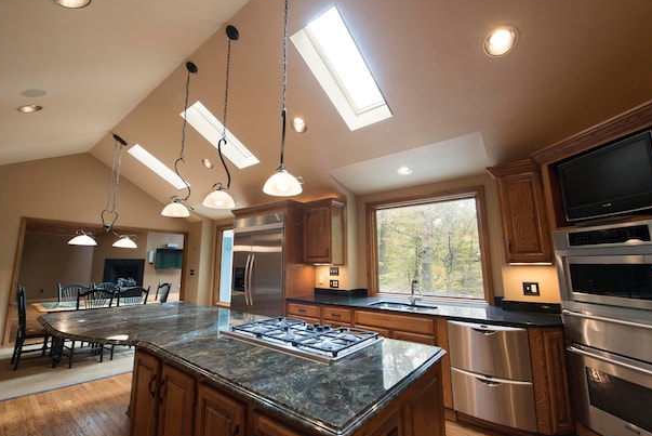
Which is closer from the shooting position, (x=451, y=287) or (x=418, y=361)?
(x=418, y=361)

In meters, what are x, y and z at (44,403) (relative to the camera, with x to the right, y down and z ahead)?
(-2.75, 1.81, 2.76)

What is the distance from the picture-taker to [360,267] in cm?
405

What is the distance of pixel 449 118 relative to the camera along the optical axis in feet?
8.39

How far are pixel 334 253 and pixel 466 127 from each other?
211cm

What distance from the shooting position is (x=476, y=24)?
1921mm

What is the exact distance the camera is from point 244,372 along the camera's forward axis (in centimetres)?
118

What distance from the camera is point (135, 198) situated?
236 inches

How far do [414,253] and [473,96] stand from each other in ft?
6.53

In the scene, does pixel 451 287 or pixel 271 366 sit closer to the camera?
pixel 271 366

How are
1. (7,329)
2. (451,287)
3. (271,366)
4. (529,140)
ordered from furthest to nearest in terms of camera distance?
(7,329)
(451,287)
(529,140)
(271,366)

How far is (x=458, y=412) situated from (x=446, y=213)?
80.0 inches

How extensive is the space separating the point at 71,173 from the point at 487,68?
265 inches

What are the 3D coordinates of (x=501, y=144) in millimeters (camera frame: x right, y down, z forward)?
(1627, -685, 2703)

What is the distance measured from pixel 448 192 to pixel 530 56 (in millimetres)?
1666

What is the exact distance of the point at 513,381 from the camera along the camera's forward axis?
2231 mm

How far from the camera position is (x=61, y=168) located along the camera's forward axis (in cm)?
516

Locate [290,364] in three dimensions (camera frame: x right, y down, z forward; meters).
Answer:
(-0.16, 0.65, 1.29)

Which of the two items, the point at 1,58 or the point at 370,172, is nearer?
the point at 1,58

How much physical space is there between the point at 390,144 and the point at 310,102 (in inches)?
36.1

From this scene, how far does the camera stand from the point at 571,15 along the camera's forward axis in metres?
1.78

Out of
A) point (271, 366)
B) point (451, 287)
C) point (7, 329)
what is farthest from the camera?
point (7, 329)

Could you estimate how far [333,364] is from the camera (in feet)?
4.22
